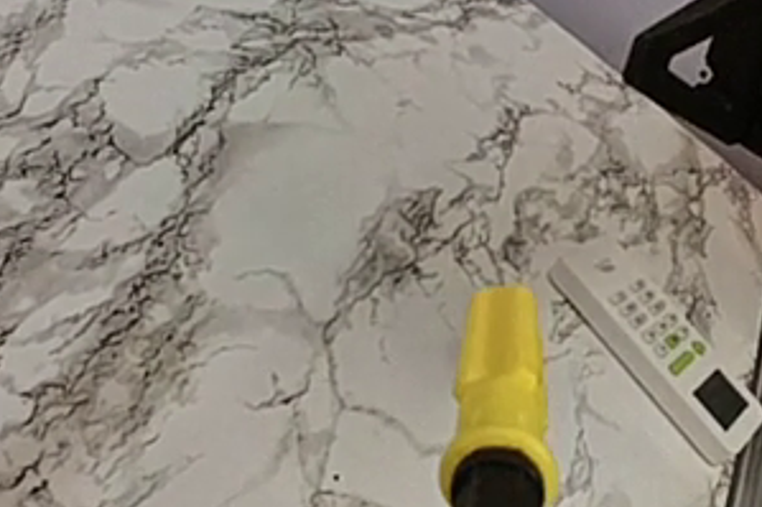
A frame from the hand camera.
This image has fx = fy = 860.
<question>If someone said the white remote control is nearer the camera than the yellow handle, would they be right or wrong?
a: wrong b: right</question>
<answer>a</answer>
<question>If both were identical tools, which would look larger to this wrist camera, the white remote control or the yellow handle?
a: the white remote control b: the yellow handle</question>
<answer>b</answer>
<question>To move the white remote control onto the spot of the yellow handle by the shortest path, which way does it go in the image, left or right?
a: left b: right</question>
<answer>a</answer>
<question>Suppose I mirror this picture across its horizontal axis. Would the yellow handle then appear on the right or left?
a: right b: left</question>
<answer>a</answer>
